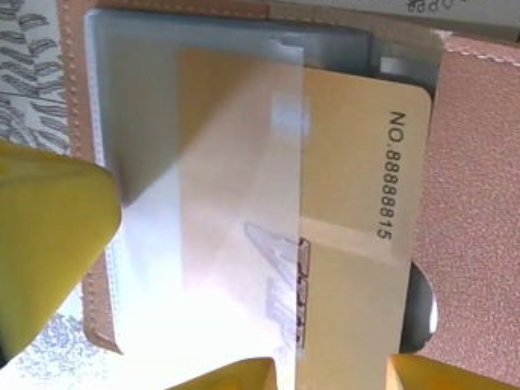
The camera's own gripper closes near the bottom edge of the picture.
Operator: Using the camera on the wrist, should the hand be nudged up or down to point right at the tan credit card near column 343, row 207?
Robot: In the wrist camera image, pointing straight at the tan credit card near column 343, row 207 requires the gripper to move up.
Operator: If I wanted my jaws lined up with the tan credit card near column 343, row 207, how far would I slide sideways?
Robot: Lining my fingers up with the tan credit card near column 343, row 207 takes a sideways move of 0.003 m to the right.
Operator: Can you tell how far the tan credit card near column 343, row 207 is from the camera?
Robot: Along the camera's viewing axis, the tan credit card near column 343, row 207 is 0.112 m out.
